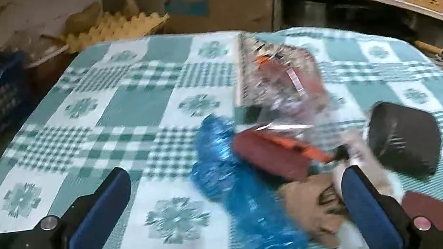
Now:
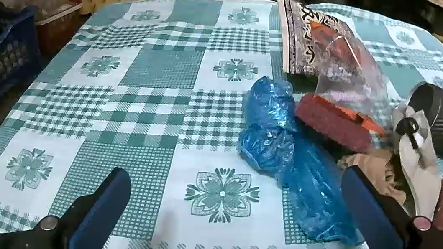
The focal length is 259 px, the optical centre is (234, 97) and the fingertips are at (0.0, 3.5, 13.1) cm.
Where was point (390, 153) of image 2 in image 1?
[330, 178]
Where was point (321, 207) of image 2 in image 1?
[254, 231]
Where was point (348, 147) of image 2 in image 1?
[282, 176]
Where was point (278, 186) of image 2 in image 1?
[226, 211]
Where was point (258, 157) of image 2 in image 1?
[204, 187]
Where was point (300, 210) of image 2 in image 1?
[239, 234]
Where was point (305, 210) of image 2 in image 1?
[241, 234]
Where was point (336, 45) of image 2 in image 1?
[282, 77]
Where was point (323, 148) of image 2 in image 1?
[262, 178]
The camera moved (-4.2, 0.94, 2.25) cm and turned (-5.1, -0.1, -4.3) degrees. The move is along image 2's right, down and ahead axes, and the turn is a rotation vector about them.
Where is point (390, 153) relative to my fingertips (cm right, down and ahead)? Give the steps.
Match in image 1: (330, 178)
Lens distortion: too large to triangulate
Depth by eye ≈ 15.5 cm
Right of the camera ≈ 10.9 cm
Down from the camera ≈ 3.9 cm
From the fingertips = (right, down, depth) - fingertips = (10.9, 3.9, 15.5) - (0.0, 3.5, 13.1) = (10.9, 0.4, 2.4) cm
Is that point where the fingertips would close? no
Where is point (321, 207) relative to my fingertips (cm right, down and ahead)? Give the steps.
Match in image 1: (254, 231)
Lens distortion: too large to triangulate
Depth by eye ≈ 13.6 cm
Right of the camera ≈ 5.1 cm
Down from the camera ≈ 6.4 cm
From the fingertips = (right, down, depth) - fingertips = (5.1, 6.4, 13.6) - (0.0, 3.5, 13.1) = (5.1, 2.9, 0.5) cm
Is that point where the fingertips would close? no
